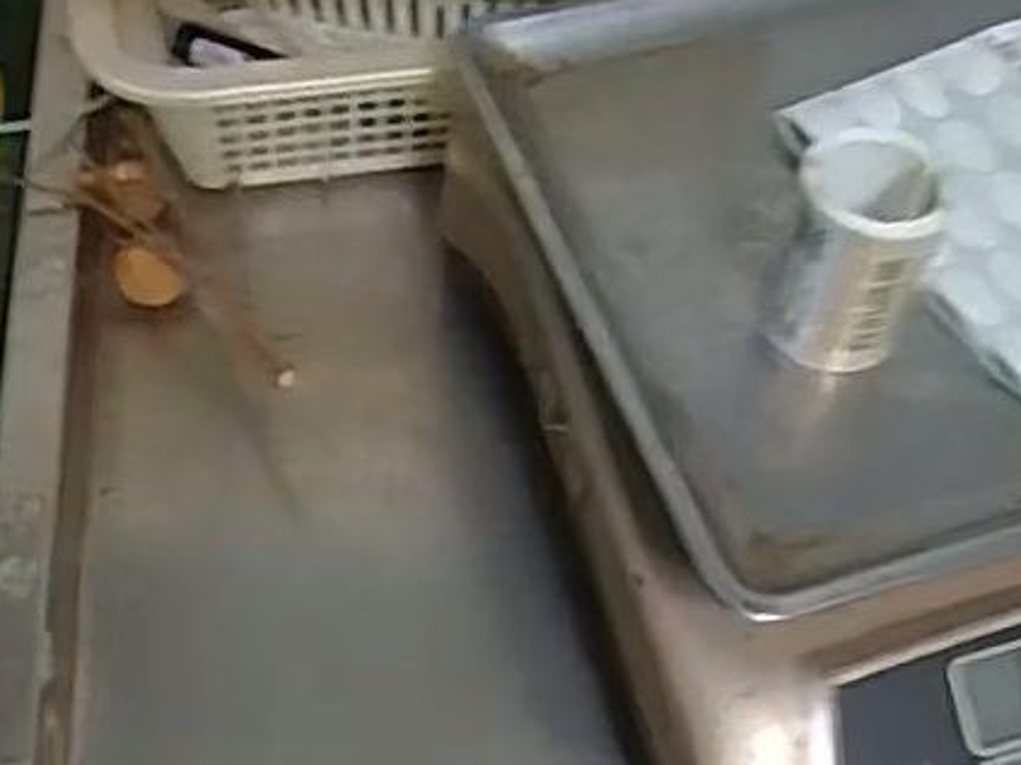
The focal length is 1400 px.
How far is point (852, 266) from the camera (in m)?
0.39
